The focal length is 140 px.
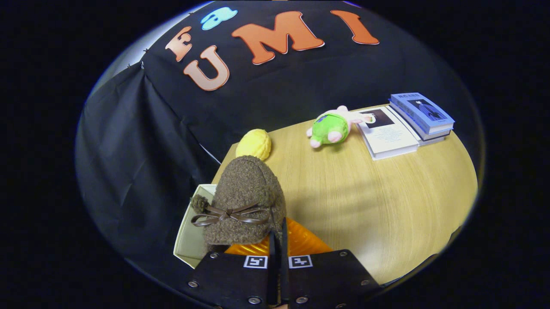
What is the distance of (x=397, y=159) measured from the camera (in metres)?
0.310

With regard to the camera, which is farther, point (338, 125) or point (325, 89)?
point (325, 89)

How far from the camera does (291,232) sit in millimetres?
109

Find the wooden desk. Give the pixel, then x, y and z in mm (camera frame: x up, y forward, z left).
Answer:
(386,206), at (-128, 248, -260)

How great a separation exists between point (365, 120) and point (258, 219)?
403 millimetres

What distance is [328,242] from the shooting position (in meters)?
0.257

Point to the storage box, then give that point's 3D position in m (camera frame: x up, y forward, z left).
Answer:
[189,240], at (-0.237, 0.247, 0.230)

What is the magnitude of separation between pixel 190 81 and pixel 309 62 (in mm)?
693

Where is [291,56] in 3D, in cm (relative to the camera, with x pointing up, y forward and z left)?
(54.4, 46.7, -5.6)

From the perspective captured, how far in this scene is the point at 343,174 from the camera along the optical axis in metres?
0.376

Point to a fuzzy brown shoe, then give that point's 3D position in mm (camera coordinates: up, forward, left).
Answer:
(245, 201), at (-45, 125, 32)

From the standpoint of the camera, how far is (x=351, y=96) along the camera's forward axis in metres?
0.576

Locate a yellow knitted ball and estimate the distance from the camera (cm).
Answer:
(254, 144), 53.3 cm

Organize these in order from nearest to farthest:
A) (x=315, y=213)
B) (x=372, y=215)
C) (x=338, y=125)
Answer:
(x=372, y=215) < (x=315, y=213) < (x=338, y=125)

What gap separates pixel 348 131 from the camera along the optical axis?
1.326 feet

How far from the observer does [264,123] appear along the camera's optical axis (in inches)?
31.67

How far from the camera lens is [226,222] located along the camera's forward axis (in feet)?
0.342

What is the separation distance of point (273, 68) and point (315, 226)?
2.418 ft

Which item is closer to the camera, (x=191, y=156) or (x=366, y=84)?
(x=366, y=84)

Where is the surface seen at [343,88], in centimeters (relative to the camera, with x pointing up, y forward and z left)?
(40.3, 54.9, -31.7)

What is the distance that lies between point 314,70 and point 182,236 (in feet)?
2.788
